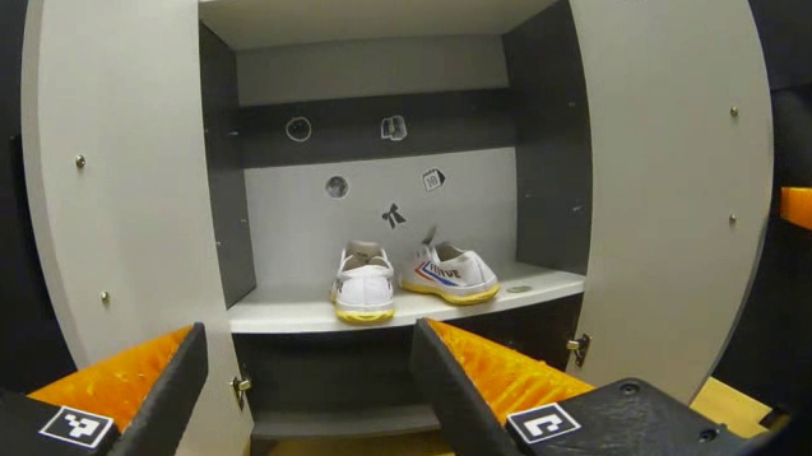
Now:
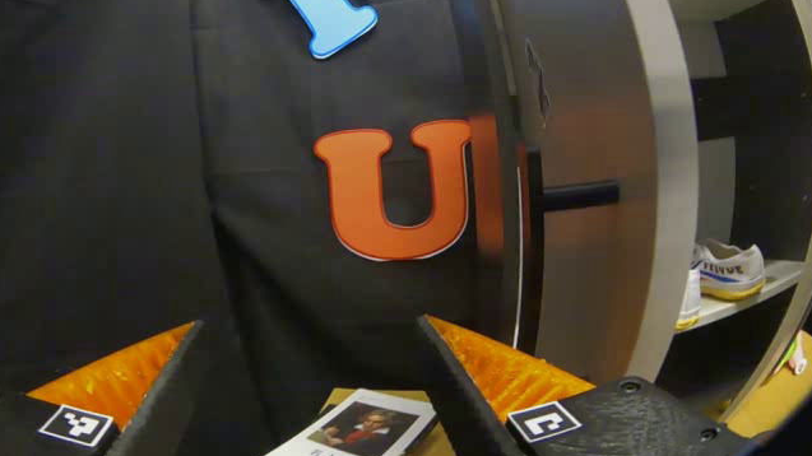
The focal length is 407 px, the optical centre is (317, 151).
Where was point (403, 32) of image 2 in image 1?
hidden
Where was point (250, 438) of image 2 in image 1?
hidden
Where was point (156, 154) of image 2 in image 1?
out of view
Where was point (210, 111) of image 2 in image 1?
hidden
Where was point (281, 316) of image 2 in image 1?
hidden
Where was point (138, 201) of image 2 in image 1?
out of view
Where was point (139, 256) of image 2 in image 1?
out of view
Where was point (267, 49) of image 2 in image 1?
hidden
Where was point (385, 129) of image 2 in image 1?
hidden
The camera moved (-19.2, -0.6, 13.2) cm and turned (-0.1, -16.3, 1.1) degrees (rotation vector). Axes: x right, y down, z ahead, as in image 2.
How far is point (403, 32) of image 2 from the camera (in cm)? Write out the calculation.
Same point in image 1: hidden, so can't triangulate
Depth ≈ 82.5 cm
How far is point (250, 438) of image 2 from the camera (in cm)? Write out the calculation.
Same point in image 1: hidden, so can't triangulate
Depth ≈ 79.8 cm
